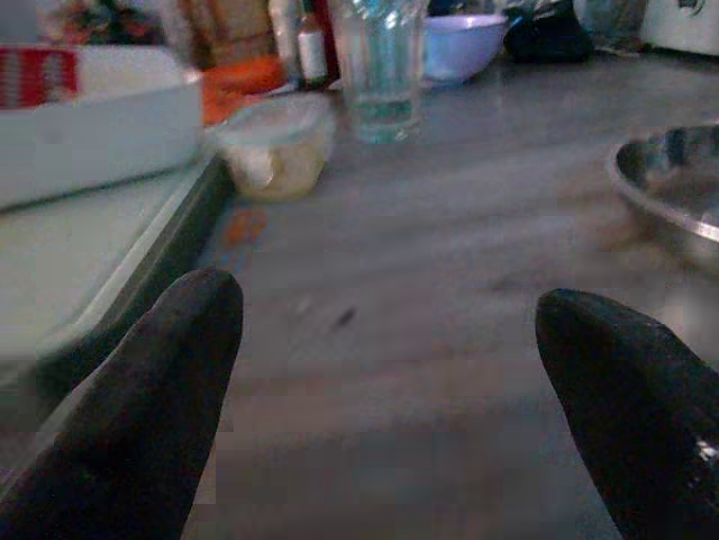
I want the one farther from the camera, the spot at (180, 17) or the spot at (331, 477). the spot at (180, 17)
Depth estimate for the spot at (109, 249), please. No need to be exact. 8 in
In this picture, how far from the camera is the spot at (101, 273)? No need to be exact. 8 in
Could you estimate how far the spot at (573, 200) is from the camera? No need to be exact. 10 in
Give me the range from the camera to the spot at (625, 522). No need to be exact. 3 in
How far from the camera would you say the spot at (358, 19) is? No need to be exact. 13 in
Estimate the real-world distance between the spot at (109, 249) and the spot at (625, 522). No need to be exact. 9 in
